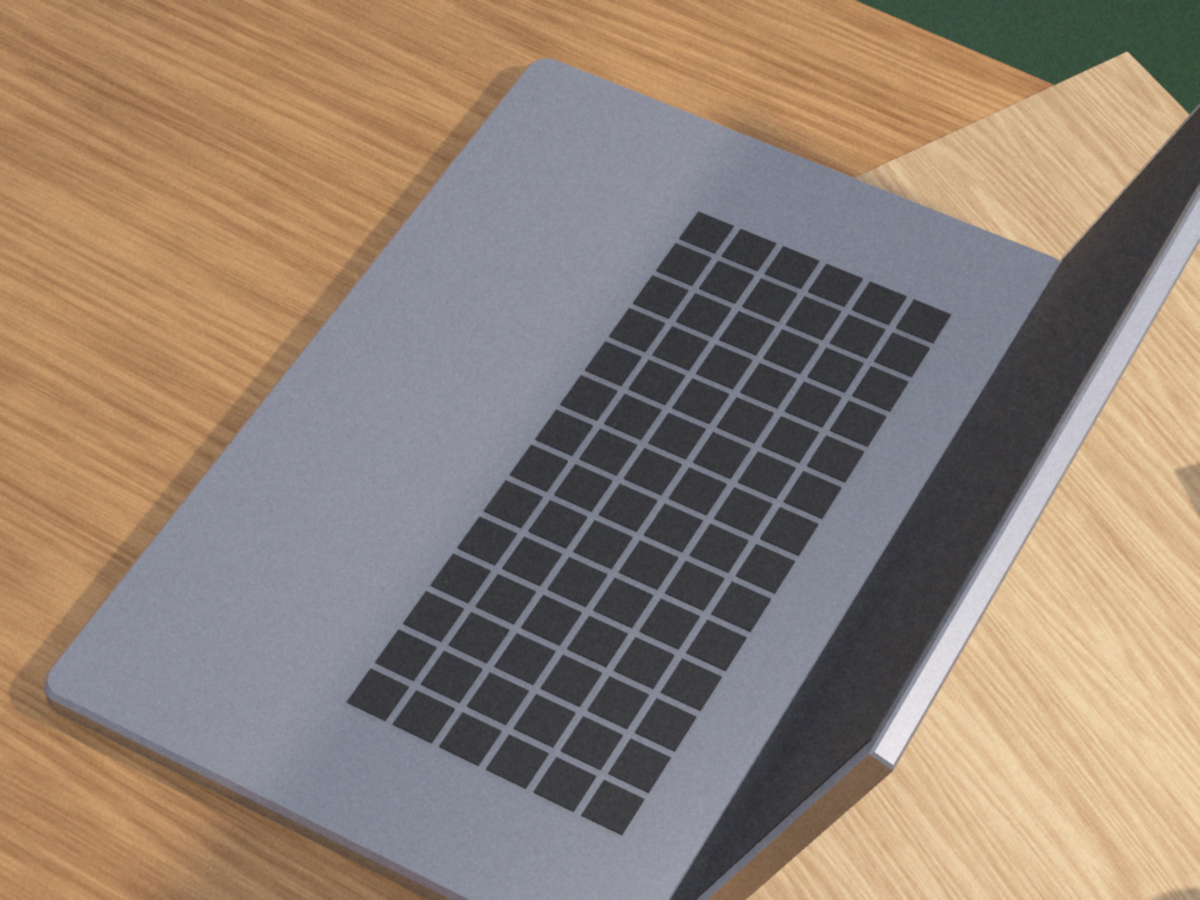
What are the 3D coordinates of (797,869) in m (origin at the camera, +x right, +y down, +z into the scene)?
(0.068, 0.144, 1.030)

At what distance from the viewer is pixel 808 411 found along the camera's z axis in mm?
1134

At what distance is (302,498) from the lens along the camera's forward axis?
43.84 inches

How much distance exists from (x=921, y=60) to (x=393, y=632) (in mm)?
364

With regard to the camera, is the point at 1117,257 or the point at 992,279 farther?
the point at 992,279

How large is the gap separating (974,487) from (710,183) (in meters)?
0.282

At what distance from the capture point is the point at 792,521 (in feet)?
3.620

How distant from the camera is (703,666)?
3.499 feet

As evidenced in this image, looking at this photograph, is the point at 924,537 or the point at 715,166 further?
the point at 715,166

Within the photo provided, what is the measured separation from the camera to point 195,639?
1076 mm

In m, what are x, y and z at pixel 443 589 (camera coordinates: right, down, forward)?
(-0.057, 0.050, 1.087)

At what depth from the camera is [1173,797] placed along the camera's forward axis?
1.046 metres

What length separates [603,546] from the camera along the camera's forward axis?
3.601ft

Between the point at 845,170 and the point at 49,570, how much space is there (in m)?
0.363

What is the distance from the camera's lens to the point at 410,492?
1.115 m

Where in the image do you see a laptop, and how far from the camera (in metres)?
[621,506], 1.108 metres

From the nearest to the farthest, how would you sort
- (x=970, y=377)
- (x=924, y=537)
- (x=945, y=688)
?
1. (x=924, y=537)
2. (x=945, y=688)
3. (x=970, y=377)

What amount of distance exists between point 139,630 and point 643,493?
191 mm
